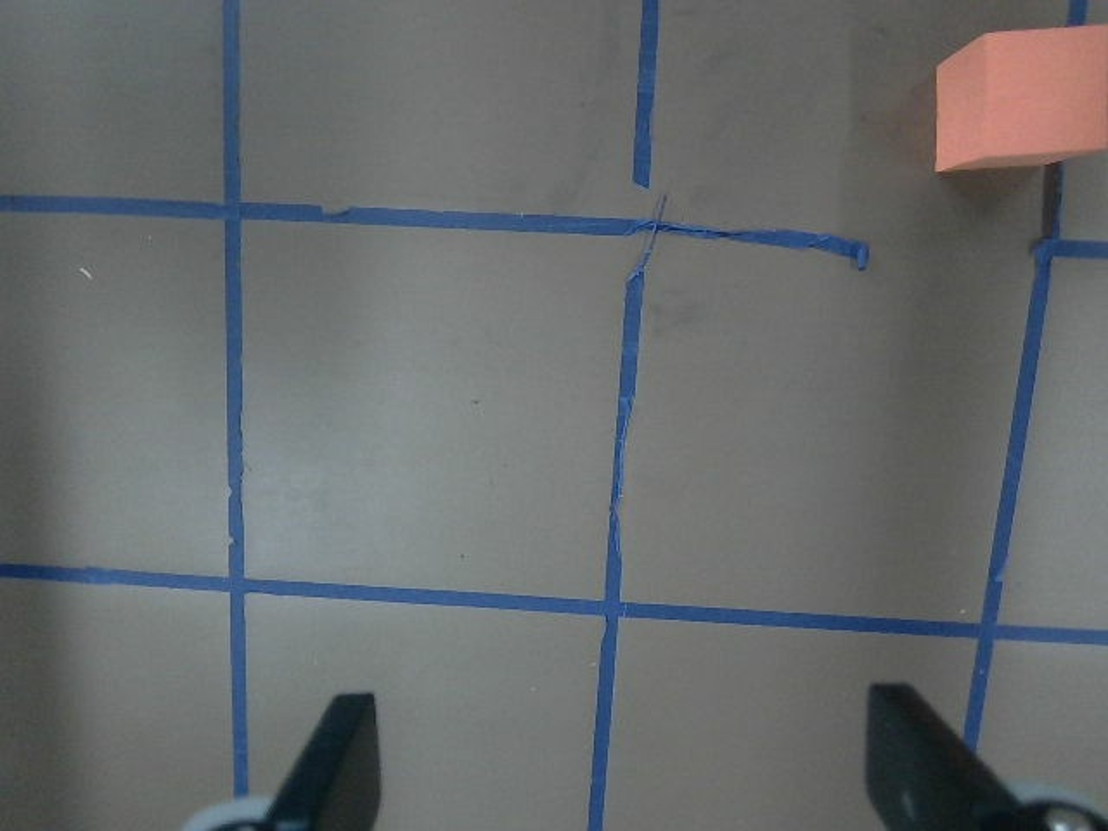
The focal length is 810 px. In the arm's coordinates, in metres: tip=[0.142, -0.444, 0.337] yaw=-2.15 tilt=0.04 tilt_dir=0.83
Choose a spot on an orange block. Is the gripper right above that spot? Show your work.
Orange block: at (1022, 94)
Where the gripper would land: (602, 450)
Offset right in the picture ≈ 0.212 m
Offset up in the picture ≈ 0.187 m
Picture right, in the arm's axes = (cos(yaw), sin(yaw)) = (cos(-2.15), sin(-2.15)) = (-0.547, -0.837)
Picture up, in the arm's axes = (-sin(yaw), cos(yaw)) = (0.837, -0.547)
Move = offset right × picture right + offset up × picture up = 0.212 × (-0.547, -0.837) + 0.187 × (0.837, -0.547) = (0.041, -0.280) m
New position = tip + move = (0.142, -0.444) + (0.041, -0.280) = (0.183, -0.724) m
Length of the move = √(0.041² + (-0.280)²) = 0.283 m
Lined up (within 0.02 m)? 0.283 ≥ 0.02, so no
